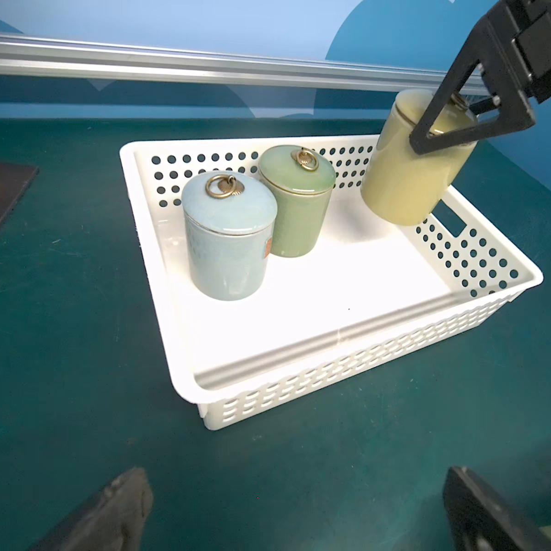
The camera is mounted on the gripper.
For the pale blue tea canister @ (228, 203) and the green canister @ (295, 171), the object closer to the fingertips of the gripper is the pale blue tea canister.
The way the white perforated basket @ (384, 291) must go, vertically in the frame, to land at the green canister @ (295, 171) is up.
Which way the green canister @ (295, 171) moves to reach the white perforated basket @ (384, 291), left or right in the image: right.
